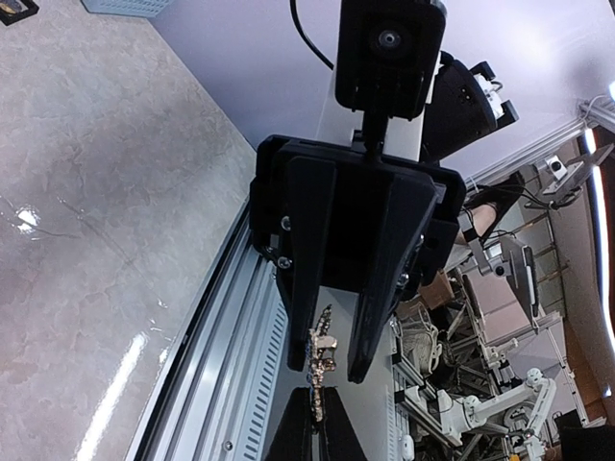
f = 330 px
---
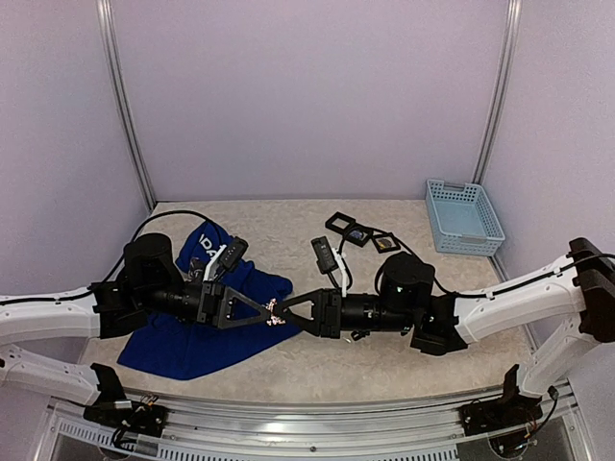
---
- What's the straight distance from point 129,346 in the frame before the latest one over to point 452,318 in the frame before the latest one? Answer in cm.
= 395.0
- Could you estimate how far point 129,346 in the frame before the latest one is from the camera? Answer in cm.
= 27.1
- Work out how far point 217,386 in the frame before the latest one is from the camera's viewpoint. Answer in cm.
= 33.0
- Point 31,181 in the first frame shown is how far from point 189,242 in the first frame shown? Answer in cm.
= 20.6
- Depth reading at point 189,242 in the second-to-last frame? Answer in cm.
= 40.5
